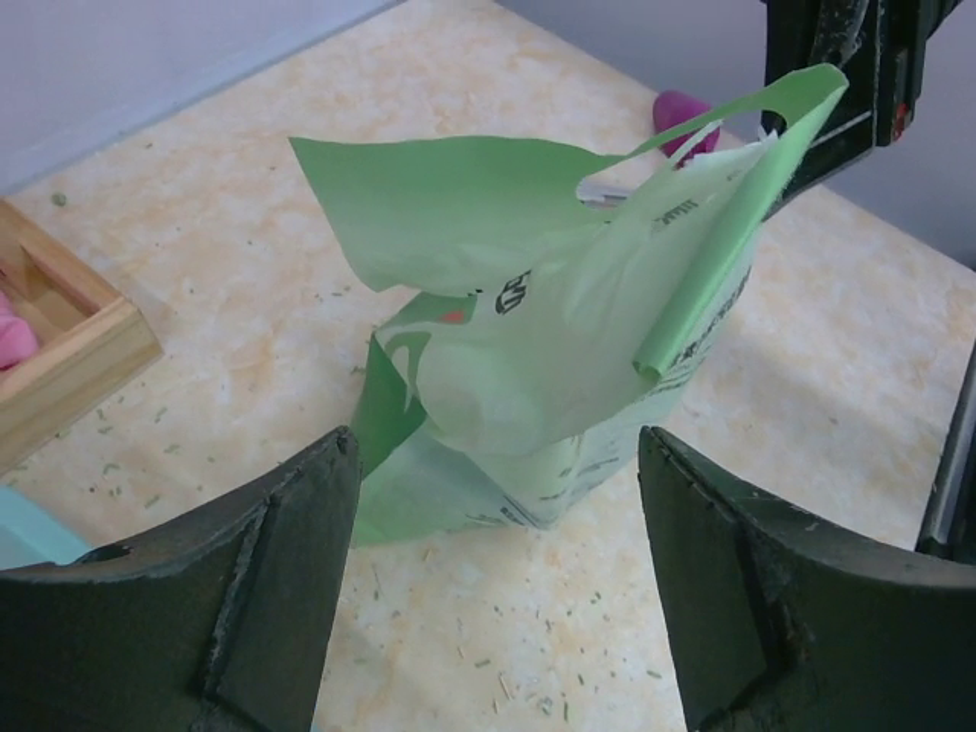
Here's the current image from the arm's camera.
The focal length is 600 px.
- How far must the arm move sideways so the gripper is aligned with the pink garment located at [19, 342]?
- Left 296 mm
